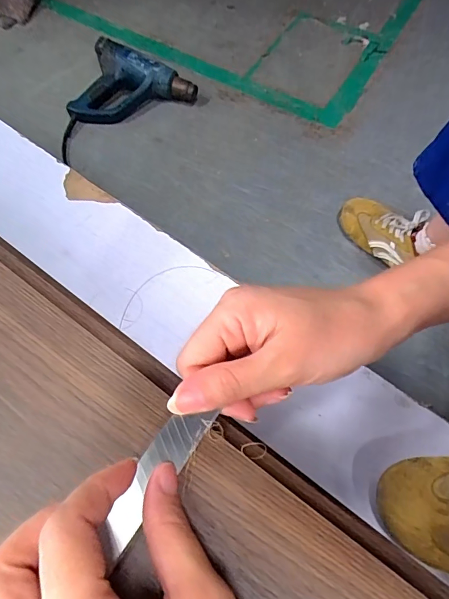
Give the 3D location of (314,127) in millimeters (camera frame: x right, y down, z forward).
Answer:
(188, -362, 860)

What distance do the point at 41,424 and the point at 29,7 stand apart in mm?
1289

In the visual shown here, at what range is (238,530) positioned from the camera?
176mm

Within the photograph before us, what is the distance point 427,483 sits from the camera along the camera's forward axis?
14.66 inches

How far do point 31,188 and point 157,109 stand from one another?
0.41 m

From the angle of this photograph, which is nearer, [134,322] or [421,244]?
[134,322]

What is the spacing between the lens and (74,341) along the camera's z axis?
0.21m

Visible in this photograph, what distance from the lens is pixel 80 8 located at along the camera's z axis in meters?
1.08

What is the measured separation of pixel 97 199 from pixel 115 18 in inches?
30.79

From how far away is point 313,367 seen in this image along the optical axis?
0.20 metres

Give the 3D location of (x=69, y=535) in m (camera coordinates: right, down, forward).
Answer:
(-0.052, 0.079, 0.136)

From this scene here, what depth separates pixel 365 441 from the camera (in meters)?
0.43

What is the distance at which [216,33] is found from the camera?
3.222 feet

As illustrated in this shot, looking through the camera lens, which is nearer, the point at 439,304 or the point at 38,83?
the point at 439,304

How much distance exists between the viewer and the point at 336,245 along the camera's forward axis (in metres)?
0.74

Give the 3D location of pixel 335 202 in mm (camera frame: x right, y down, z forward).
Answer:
(210, -183, 773)

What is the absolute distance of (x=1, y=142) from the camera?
618mm

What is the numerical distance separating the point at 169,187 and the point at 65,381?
639 millimetres

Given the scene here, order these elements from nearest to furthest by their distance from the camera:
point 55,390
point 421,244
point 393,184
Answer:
point 55,390
point 421,244
point 393,184

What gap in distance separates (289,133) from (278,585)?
0.83 m

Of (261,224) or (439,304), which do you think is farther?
(261,224)

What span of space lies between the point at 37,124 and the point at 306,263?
658mm

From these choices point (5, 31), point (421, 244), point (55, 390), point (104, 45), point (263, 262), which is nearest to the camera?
point (55, 390)
